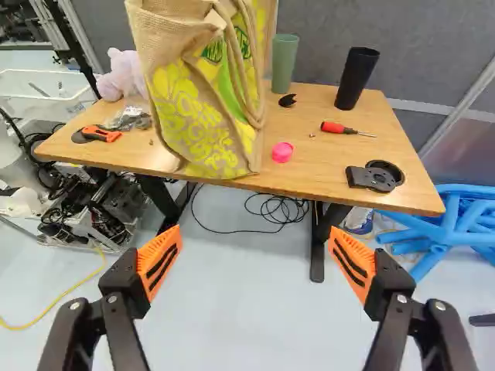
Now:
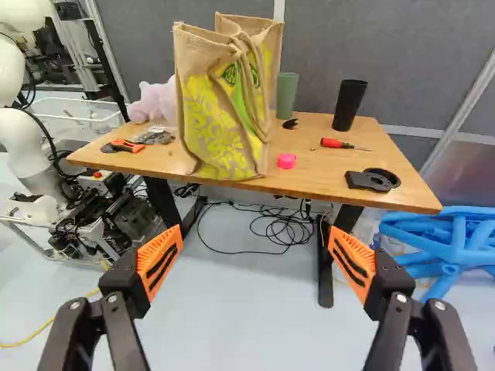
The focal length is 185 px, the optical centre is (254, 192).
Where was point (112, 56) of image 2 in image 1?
[74, 13]
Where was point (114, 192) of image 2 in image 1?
[96, 179]
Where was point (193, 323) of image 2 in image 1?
[193, 301]
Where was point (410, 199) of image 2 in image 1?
[413, 201]
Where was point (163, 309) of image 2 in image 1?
[163, 289]
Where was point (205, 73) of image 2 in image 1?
[178, 59]
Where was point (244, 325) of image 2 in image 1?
[241, 301]
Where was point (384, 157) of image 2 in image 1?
[389, 145]
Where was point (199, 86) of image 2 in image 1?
[172, 79]
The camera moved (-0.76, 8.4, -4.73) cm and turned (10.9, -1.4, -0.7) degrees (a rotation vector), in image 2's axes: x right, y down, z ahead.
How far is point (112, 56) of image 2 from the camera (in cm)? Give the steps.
In image 1: (74, 13)
Lens distortion: too large to triangulate
Depth by eye ≈ 90.9 cm
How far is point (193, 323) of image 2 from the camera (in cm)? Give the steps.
In image 1: (193, 301)
Lens distortion: small
With the camera's turn undone = (193, 301) rotated by (-10.9, 1.4, 0.7) degrees = (188, 353)
Disparity in y = 353 − 323 = 30 px
Pixels from centre = 353 − 192 = 161 px
Depth = (focal length × move down − pixels from centre × move ahead) / disparity = (185 × 8.4 − 161 × (-4.73)) / 30 = (1554 − (-761.53)) / 30 = 2315.53 / 30 = 77.2 cm
